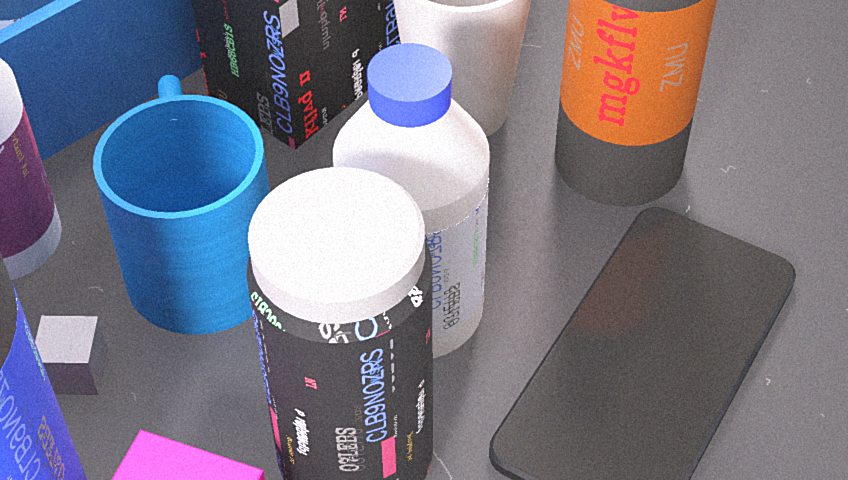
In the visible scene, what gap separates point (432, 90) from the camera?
0.486 m

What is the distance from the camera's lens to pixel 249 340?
585mm

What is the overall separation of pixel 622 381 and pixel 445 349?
7.4cm

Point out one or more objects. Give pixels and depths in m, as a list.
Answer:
- phone (646,357): 0.568 m
- jar (344,326): 0.438 m

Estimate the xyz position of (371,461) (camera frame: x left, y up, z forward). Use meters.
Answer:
(0.019, -0.079, 0.496)

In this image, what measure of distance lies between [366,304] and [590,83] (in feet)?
0.645

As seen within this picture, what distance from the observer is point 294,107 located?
635 mm

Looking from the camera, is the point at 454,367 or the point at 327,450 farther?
the point at 454,367

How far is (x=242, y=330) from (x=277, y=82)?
4.56 inches

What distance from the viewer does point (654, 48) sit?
558 millimetres

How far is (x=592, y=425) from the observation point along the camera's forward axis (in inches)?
21.57

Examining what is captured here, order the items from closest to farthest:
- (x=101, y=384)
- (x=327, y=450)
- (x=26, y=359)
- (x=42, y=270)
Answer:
(x=26, y=359) → (x=327, y=450) → (x=101, y=384) → (x=42, y=270)

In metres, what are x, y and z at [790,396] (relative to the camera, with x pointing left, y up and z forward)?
(-0.149, -0.064, 0.566)

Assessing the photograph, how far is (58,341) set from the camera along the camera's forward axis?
557 millimetres

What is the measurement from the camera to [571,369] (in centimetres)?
56.5

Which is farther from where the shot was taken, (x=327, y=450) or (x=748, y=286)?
(x=748, y=286)

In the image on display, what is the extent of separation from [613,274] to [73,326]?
0.226 meters

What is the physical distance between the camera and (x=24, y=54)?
60.6 centimetres
